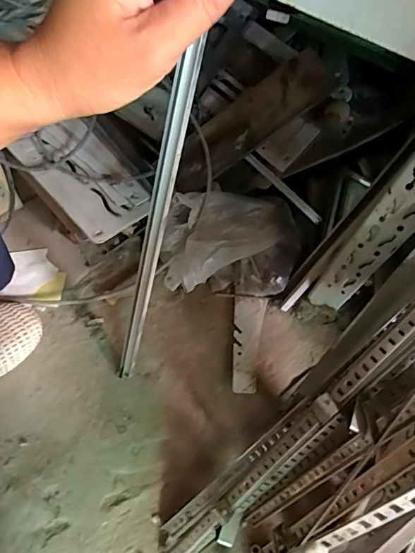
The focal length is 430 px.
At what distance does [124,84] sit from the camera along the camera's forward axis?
211 millimetres

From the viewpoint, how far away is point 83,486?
59.0 cm

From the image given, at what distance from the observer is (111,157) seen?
2.371 ft

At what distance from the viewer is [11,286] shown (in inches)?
27.52

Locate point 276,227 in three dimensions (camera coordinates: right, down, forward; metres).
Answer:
(0.106, -0.076, 0.665)

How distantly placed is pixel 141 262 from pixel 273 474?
0.944ft

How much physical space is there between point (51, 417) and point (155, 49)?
56.4 cm

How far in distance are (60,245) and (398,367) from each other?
1.845 ft

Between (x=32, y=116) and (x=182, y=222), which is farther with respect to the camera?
(x=182, y=222)

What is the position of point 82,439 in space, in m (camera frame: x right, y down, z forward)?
(-0.178, 0.233, 0.617)

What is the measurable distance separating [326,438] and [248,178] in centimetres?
44.7

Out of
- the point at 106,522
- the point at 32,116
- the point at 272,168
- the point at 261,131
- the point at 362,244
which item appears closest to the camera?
the point at 32,116

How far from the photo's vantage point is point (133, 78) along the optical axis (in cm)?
20.9

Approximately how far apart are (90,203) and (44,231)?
0.13 meters

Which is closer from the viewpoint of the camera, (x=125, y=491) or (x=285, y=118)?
(x=125, y=491)

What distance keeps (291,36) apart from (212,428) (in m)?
0.68

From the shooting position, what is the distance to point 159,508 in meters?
0.59

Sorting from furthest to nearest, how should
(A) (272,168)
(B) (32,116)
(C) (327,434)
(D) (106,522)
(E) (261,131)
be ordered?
(A) (272,168), (E) (261,131), (D) (106,522), (C) (327,434), (B) (32,116)

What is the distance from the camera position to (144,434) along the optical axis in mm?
626

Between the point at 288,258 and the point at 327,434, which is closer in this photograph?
the point at 327,434

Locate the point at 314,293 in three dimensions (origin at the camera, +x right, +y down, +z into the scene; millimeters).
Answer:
(167, 27, 673)

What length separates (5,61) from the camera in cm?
22.1

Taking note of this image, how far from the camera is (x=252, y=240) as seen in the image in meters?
0.66
